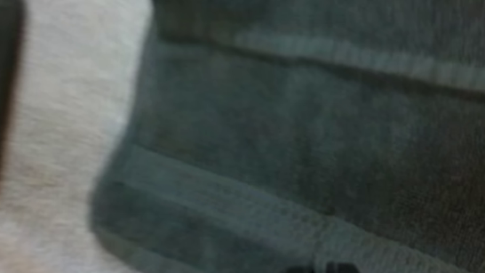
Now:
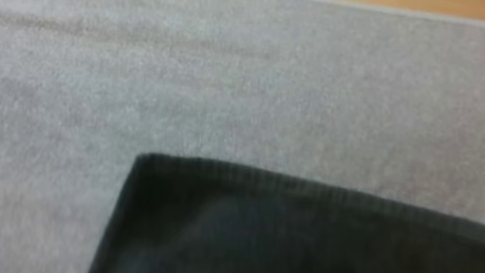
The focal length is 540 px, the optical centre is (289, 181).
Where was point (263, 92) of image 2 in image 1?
out of view
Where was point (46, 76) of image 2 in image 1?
out of view
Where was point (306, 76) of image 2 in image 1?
out of view
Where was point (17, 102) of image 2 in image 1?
out of view
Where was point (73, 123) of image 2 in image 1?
out of view
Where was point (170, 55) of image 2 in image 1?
out of view
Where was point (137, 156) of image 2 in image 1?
out of view
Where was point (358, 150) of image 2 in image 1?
out of view
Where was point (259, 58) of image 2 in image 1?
out of view
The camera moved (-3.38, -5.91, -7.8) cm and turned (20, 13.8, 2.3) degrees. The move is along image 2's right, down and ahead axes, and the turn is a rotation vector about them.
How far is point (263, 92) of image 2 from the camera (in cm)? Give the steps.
Match in image 1: out of view, so can't triangulate
Depth ~ 42.5 cm
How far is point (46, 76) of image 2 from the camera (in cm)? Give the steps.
Match in image 1: out of view, so can't triangulate
Depth ~ 43.3 cm
